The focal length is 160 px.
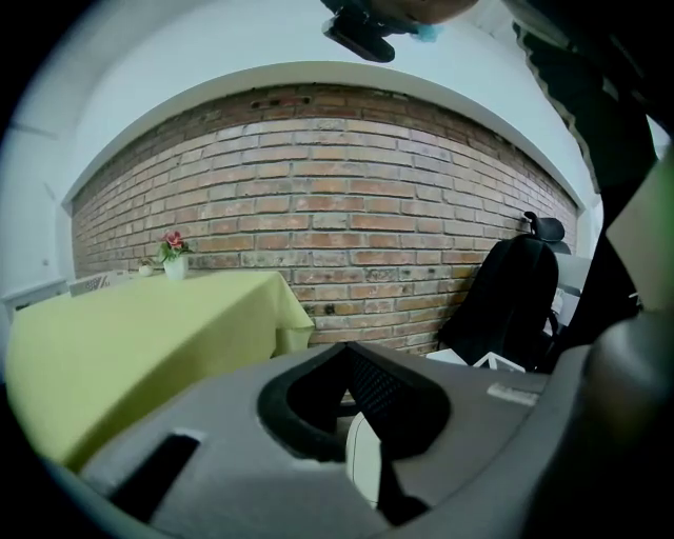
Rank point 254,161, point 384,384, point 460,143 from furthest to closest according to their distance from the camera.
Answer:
point 460,143, point 254,161, point 384,384

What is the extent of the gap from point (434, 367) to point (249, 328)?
30.8cm

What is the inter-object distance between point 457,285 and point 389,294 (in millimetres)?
320

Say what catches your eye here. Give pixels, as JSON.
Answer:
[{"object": "bin", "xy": [364, 455]}]

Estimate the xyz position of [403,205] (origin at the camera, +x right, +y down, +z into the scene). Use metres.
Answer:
(0.219, -0.215, 0.507)

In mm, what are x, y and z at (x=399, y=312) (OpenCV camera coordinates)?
(225, 169, 570)

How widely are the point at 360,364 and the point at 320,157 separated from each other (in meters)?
0.566

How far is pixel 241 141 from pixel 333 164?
345mm

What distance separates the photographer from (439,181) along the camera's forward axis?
1.648 feet

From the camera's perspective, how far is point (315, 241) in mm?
500

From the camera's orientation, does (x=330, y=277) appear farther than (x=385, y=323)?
No

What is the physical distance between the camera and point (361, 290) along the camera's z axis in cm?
54.1

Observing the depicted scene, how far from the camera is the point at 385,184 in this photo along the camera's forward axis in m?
0.490

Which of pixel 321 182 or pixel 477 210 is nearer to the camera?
pixel 321 182

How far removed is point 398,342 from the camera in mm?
595

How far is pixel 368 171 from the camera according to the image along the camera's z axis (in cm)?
47.7

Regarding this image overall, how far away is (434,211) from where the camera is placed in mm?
519

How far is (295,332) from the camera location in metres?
0.492
